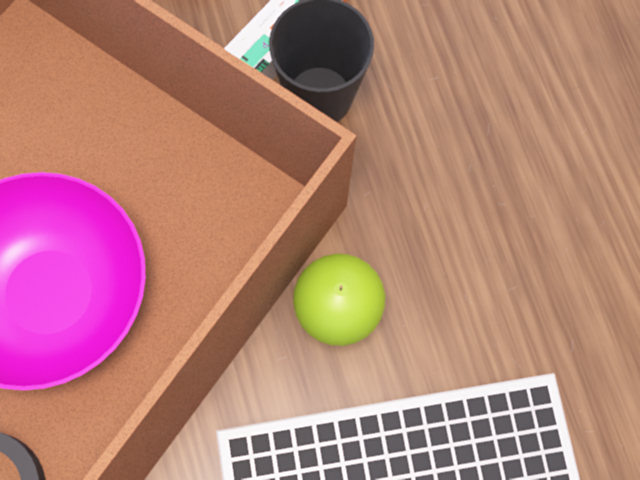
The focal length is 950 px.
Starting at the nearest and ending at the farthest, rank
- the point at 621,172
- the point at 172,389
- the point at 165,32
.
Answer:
the point at 172,389
the point at 165,32
the point at 621,172

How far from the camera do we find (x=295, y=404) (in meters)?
0.837

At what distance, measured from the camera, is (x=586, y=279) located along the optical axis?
87.4cm

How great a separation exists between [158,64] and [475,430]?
0.430 meters

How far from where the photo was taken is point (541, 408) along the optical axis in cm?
82.3

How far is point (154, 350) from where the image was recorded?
846 mm

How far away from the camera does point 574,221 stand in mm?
890

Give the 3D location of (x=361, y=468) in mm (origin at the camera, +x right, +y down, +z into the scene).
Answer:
(35, 194, 806)

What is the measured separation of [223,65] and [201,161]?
0.160 meters

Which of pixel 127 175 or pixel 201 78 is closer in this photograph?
pixel 201 78

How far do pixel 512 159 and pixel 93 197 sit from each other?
393 millimetres

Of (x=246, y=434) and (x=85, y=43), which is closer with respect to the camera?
(x=246, y=434)

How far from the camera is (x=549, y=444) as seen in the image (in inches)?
32.06

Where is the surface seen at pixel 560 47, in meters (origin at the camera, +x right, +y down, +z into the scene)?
(0.239, -0.191, 0.942)

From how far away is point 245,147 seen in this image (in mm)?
903

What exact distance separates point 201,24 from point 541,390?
47.9cm

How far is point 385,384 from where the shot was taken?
844 mm
